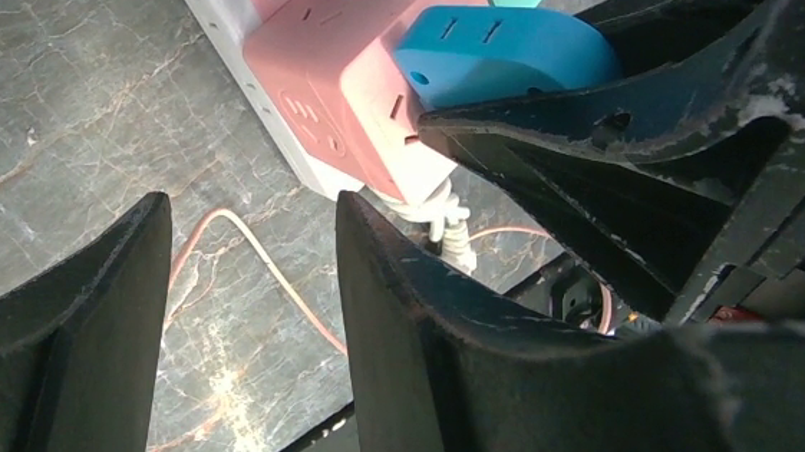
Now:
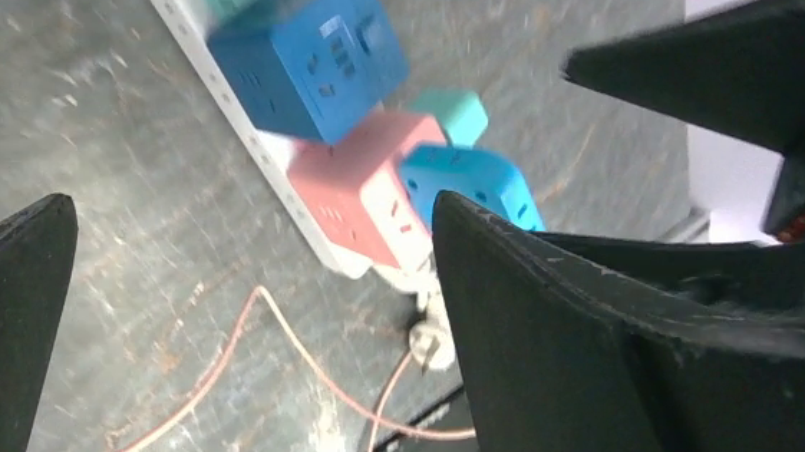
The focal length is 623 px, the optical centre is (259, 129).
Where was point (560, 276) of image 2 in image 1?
on the gripper
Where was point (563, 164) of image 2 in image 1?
hidden
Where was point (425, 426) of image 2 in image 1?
hidden
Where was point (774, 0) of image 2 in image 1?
out of view
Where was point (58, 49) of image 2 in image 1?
out of view
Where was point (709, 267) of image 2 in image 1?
moved
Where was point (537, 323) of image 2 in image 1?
on the gripper
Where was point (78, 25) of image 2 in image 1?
out of view
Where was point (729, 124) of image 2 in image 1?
moved
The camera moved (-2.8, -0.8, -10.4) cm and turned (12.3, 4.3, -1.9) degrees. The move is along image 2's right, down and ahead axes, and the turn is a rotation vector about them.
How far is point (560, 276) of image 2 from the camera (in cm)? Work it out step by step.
Same point in image 1: it moves with the camera, so can't triangulate
Depth by eye ~ 9.2 cm
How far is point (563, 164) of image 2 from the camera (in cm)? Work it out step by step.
Same point in image 1: hidden, so can't triangulate
Depth by eye ~ 53.5 cm
